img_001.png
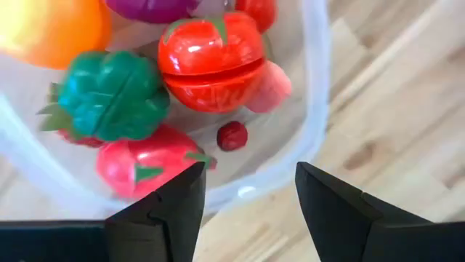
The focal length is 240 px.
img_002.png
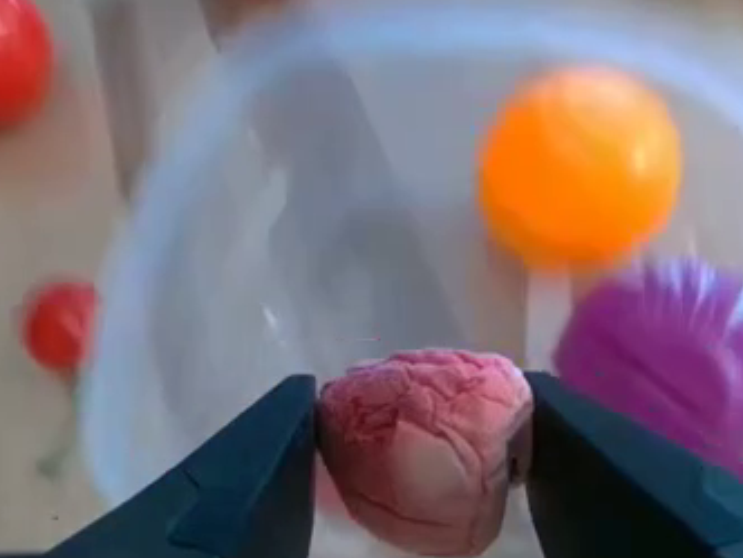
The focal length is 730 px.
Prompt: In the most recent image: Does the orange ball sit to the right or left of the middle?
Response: right

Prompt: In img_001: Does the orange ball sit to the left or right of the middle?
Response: left

